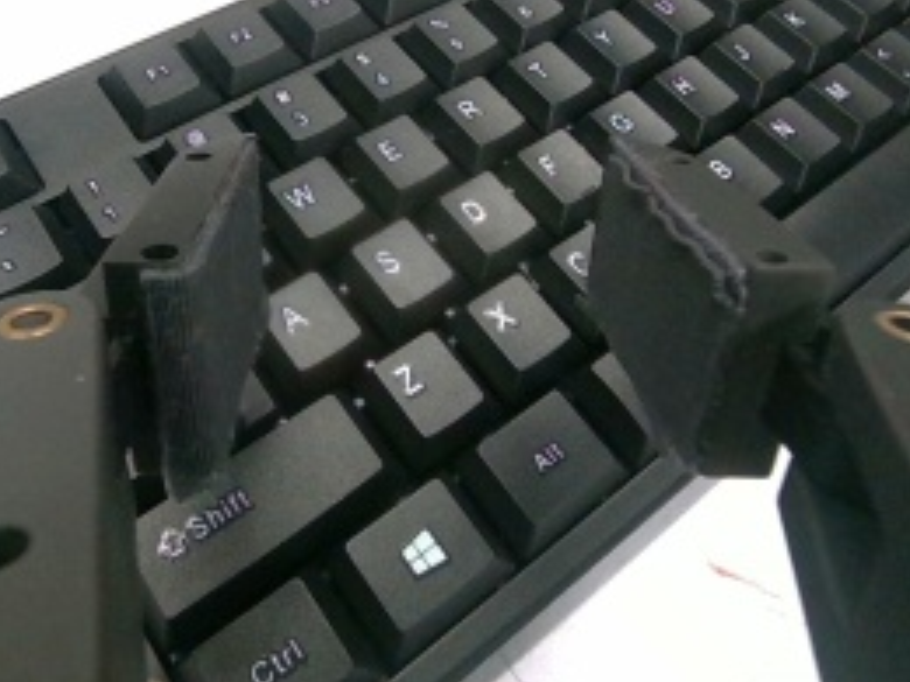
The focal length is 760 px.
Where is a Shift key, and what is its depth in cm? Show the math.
Location: (225, 540)
Endpoints: (225, 486), (286, 576)
Span in pixels = √((286 - 225)² + (576 - 486)²) = 109 px
Real span ≈ 1.5 cm
Depth = focal length · real span / span in pixels = 760 · 1.5 / 109 = 10.5 cm
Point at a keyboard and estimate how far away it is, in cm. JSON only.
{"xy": [824, 15], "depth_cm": 16.9}
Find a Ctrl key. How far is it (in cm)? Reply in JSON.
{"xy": [278, 648], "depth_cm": 9.8}
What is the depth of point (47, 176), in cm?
13.6
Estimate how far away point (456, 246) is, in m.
0.134
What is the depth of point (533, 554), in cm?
11.0
